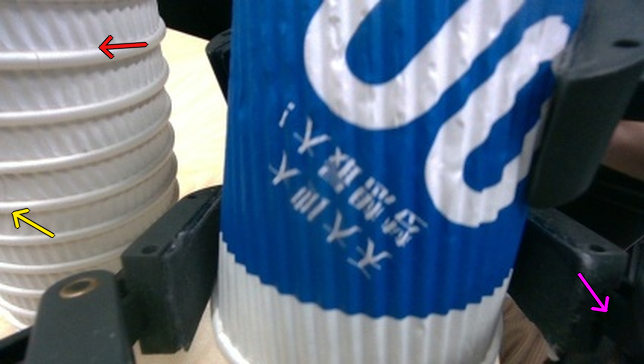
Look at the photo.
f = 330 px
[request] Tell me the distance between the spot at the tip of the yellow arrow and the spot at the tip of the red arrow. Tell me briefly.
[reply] Roughly 2.2 inches in a straight line.
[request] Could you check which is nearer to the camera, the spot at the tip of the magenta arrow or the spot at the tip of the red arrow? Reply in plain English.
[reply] Closer: the spot at the tip of the magenta arrow
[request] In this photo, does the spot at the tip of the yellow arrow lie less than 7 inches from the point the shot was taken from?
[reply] Yes
